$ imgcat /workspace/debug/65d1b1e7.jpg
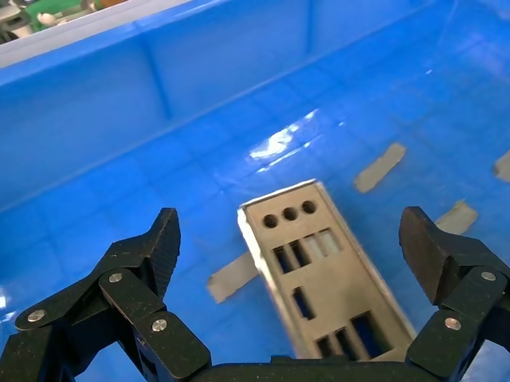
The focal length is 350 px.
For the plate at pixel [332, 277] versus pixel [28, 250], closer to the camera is the plate at pixel [332, 277].
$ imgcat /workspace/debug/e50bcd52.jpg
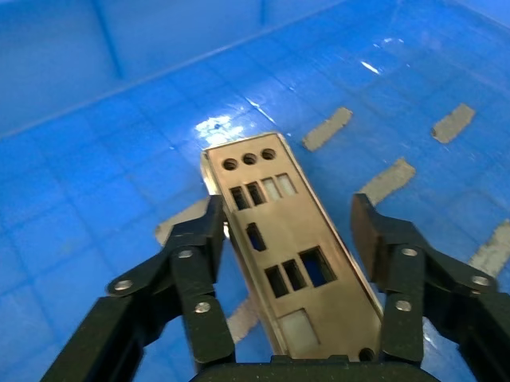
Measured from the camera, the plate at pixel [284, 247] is 0.15 m away.
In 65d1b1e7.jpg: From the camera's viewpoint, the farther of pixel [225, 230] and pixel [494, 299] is pixel [225, 230].
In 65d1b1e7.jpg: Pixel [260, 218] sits 0.17 m from the camera.
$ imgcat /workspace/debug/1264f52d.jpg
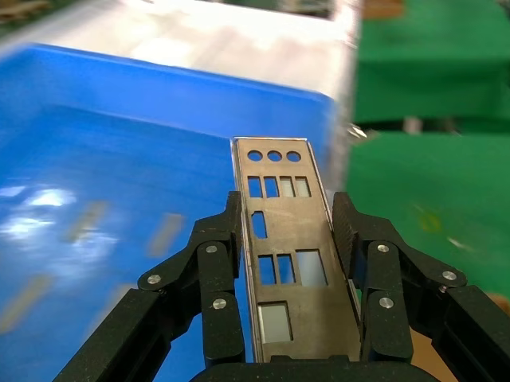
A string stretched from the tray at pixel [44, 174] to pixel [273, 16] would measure 0.47 m.
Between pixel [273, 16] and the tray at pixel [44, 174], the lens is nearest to the tray at pixel [44, 174].
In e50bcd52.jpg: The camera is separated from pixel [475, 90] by 0.24 m.
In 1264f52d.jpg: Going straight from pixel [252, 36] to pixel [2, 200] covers 0.42 m.
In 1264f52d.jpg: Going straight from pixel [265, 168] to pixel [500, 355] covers 0.13 m.
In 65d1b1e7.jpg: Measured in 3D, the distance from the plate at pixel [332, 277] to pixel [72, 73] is 0.16 m.
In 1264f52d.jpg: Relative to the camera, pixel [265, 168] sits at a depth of 0.18 m.
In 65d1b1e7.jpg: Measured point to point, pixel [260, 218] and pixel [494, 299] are 0.10 m apart.
